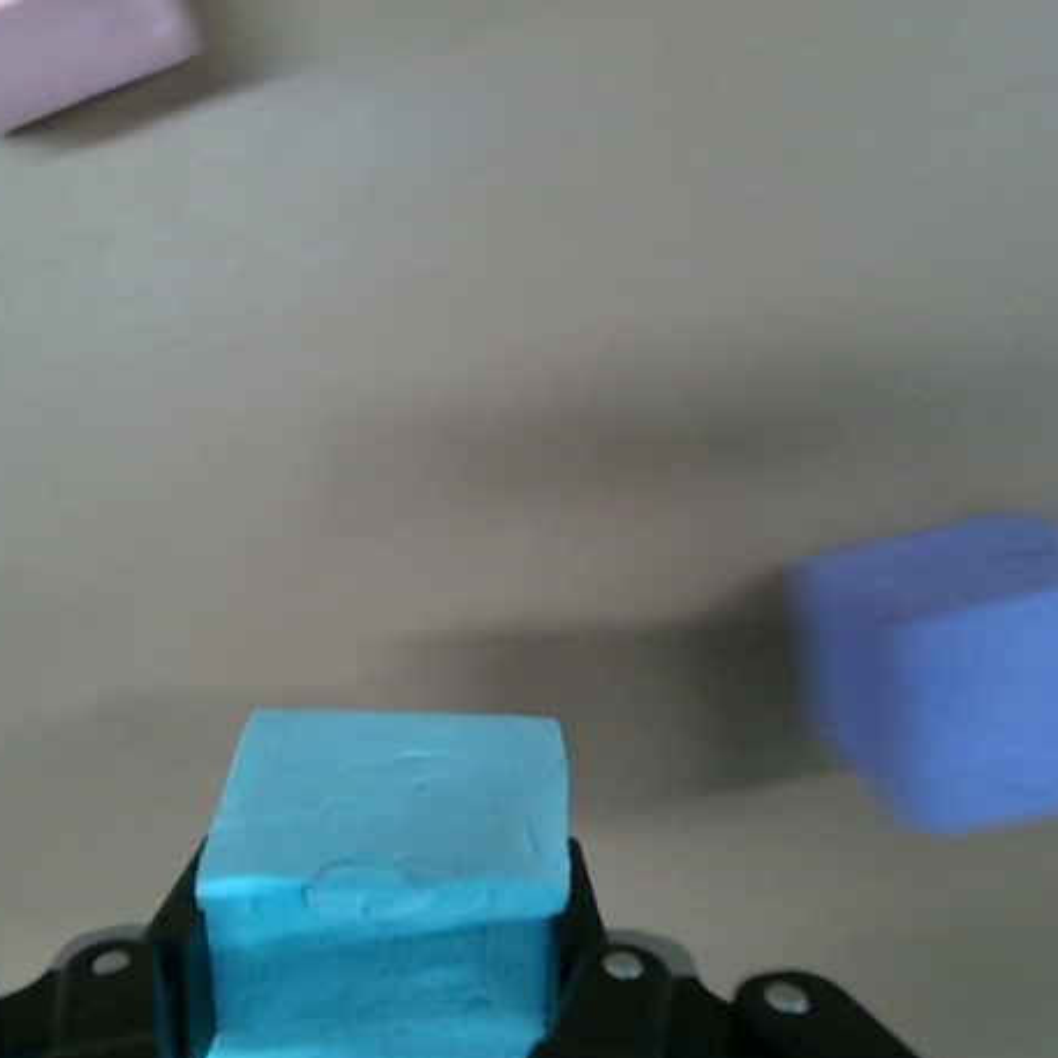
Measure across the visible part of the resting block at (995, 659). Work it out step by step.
Real size ≈ 8.3 cm
Opposite edges: (972, 522), (1022, 821)
Size in pixels = √((1022 − 972)² + (821 − 522)²) = 303 px
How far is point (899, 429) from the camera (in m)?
0.258
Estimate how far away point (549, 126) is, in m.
0.239
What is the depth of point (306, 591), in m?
0.278
